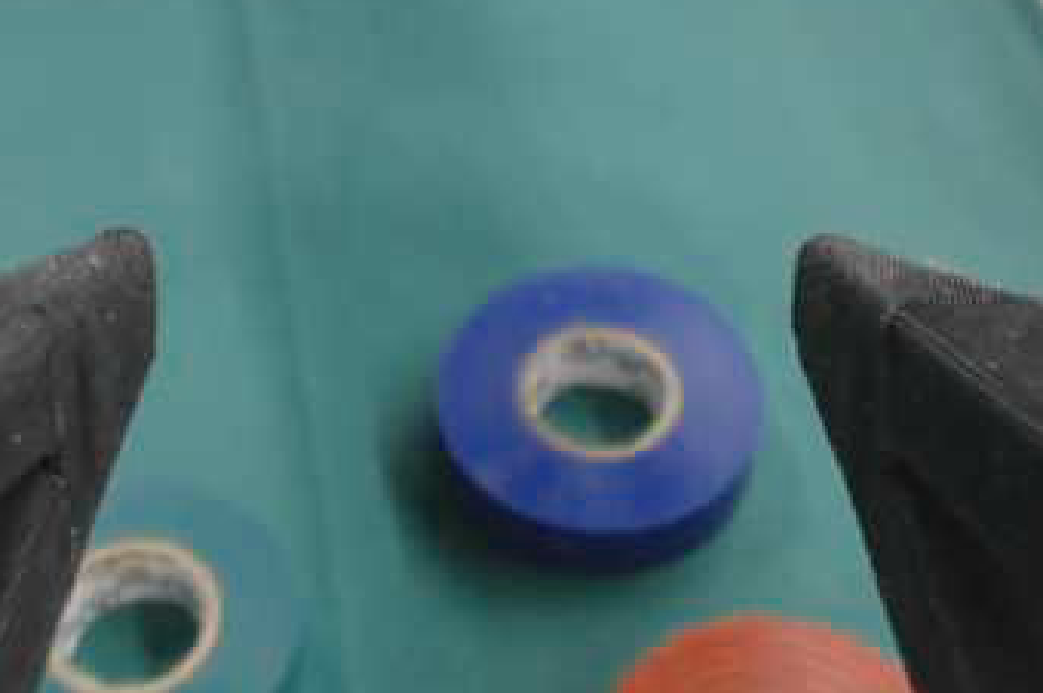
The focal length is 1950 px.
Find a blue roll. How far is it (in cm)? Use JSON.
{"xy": [593, 504], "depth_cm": 44.1}
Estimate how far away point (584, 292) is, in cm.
48.6
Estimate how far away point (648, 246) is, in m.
0.52
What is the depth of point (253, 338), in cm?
49.6
